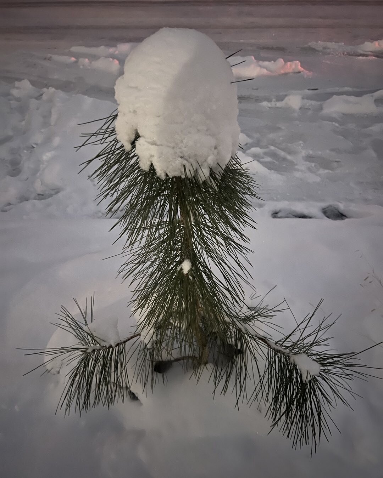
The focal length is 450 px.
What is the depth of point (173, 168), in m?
0.722
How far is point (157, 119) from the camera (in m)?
0.709
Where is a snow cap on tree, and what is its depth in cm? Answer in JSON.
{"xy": [178, 104], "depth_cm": 70.0}
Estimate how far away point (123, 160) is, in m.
0.786
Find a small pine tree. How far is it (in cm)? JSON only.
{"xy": [198, 298], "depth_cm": 87.5}
